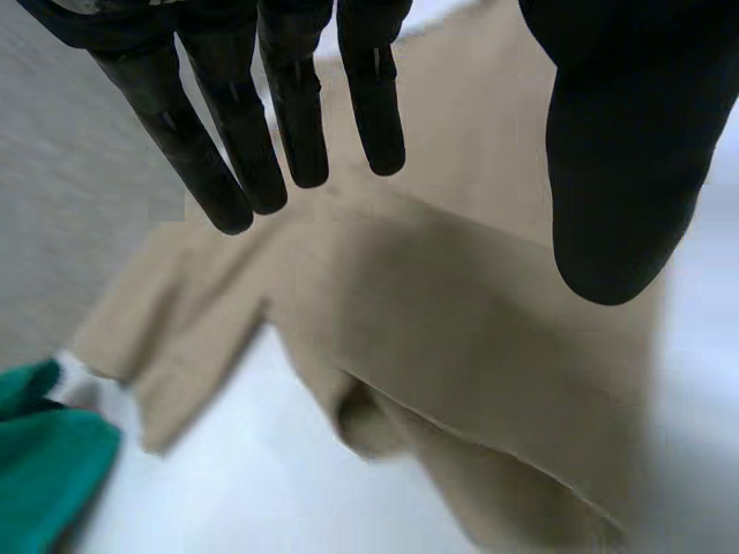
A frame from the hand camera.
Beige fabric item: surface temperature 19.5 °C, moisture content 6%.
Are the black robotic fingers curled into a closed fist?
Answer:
No, they are extended.
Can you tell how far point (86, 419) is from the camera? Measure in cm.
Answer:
Estimated at 38.3 cm.
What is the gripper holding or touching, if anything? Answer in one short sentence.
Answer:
The gripper does not appear to be holding anything.
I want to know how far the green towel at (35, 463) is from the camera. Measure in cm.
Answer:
The depth is 34.9 cm.
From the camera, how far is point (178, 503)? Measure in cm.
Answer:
Depth: 29.8 cm.
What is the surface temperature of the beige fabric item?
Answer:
19.5 °C
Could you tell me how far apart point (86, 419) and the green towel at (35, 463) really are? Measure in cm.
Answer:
My estimate is 4.5 cm.
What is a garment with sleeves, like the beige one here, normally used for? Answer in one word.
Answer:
Wearing
